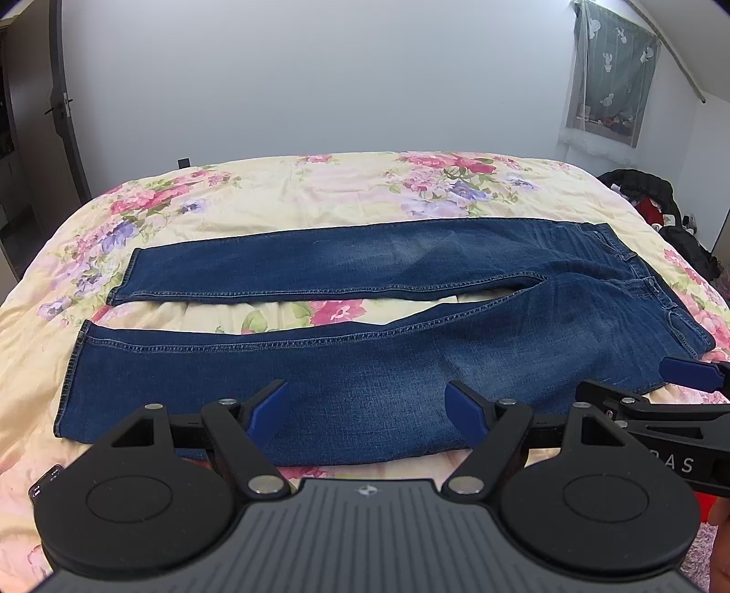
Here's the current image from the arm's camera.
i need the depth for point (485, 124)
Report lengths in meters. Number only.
1.853
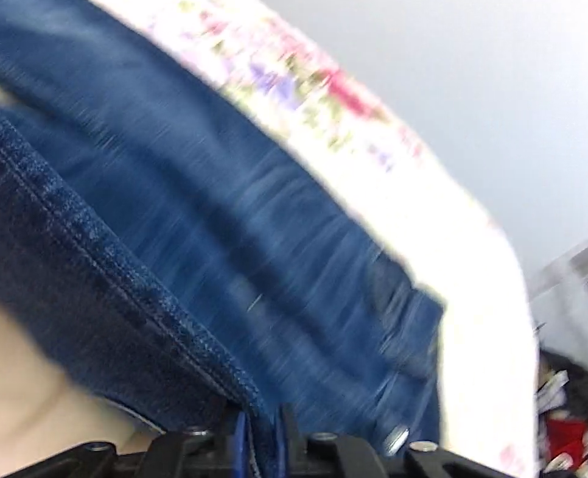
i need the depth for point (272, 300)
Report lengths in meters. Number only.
0.336
